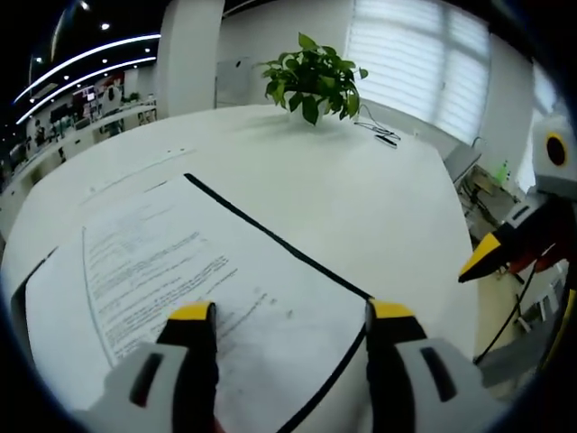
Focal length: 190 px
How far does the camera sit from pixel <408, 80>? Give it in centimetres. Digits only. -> 135.8
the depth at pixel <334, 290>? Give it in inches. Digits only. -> 5.6
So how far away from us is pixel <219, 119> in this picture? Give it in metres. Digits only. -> 0.645
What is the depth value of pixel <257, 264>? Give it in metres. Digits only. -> 0.154
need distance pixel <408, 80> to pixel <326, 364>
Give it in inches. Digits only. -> 93.4
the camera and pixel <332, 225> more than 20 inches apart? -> no
